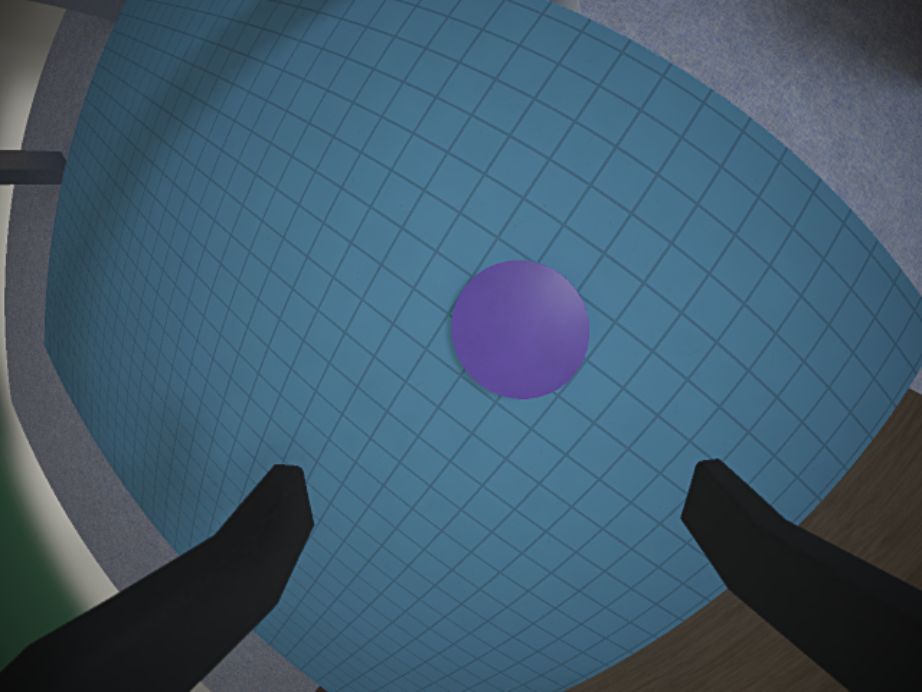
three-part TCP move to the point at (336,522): 0.141 meters to the left, 0.227 meters down, 0.262 meters forward
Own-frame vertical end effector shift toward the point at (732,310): Up
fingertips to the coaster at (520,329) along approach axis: 0.214 meters
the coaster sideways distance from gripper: 0.032 meters to the right
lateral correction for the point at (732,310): 0.177 meters to the right
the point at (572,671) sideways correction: 0.111 meters to the right
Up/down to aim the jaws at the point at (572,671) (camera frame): Down
